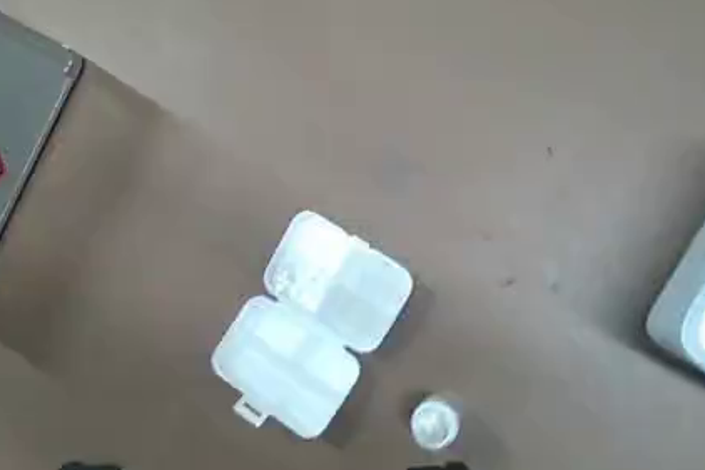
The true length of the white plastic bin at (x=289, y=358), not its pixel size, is 6.5 inches.
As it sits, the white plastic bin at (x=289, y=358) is 1.0 inches tall.
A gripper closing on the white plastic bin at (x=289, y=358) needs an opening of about 3.9 inches.
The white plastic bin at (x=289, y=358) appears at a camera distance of 20.5 inches.
